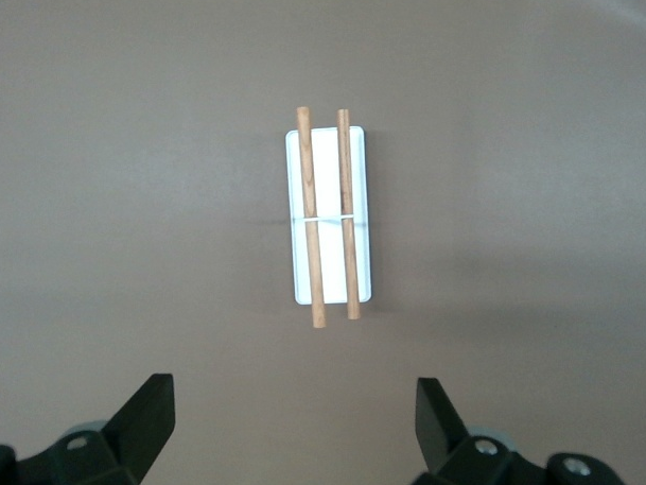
The depth at the rack located at [329, 217] is 19.2 inches.
The rack located at [329, 217] and the spot at pixel [51, 178] sit about 16.6 inches from each other.
distance from the spot at pixel [400, 97] to the spot at pixel [551, 247] is roughly 11.5 inches
From the viewpoint of this photo, the spot at pixel [230, 79] is 22.5 inches away.
The spot at pixel [51, 178] has a depth from the camera of 23.3 inches.
From the viewpoint of this photo, the spot at pixel [64, 61] is 22.8 inches away.
